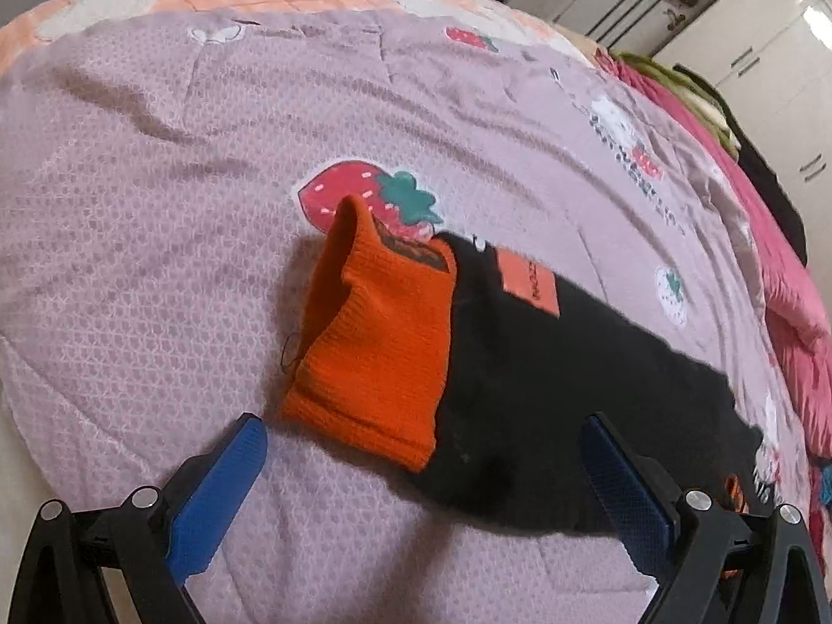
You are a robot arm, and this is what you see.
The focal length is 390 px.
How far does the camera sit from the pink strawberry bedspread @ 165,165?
11.8 cm
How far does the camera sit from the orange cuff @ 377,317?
11.7 cm
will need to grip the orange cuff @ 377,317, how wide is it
5.0 cm
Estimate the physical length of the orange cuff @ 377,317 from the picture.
7.1 cm
